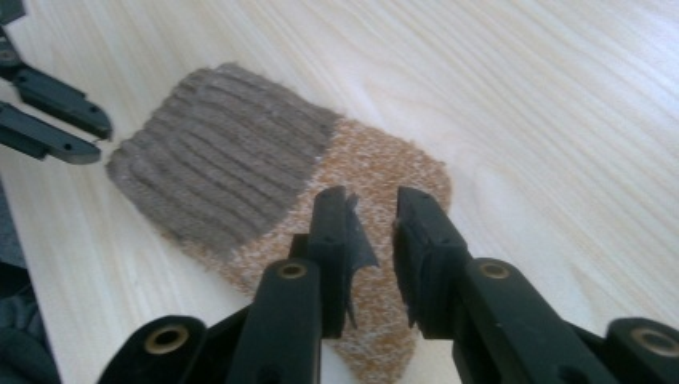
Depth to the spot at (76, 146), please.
16.0 centimeters from the camera.
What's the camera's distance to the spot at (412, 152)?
19.3 centimeters, roughly.
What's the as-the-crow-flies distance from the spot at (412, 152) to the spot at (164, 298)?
Around 16.5 centimeters.
